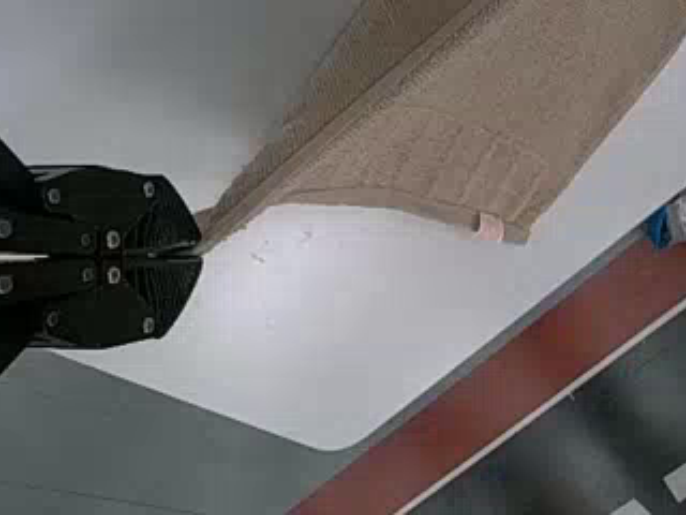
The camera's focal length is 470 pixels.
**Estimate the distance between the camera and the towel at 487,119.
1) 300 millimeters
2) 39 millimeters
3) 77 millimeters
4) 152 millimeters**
1) 300 millimeters

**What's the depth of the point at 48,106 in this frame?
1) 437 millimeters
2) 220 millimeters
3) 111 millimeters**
2) 220 millimeters

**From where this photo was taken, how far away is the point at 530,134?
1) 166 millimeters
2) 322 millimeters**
2) 322 millimeters

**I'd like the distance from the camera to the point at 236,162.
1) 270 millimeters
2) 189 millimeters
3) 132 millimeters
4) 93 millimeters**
1) 270 millimeters

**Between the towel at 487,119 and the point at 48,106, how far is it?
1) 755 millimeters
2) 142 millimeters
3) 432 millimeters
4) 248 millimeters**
4) 248 millimeters

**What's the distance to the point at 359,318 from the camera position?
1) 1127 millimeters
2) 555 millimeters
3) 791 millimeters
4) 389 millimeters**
4) 389 millimeters

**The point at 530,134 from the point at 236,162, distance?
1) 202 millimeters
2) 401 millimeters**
1) 202 millimeters

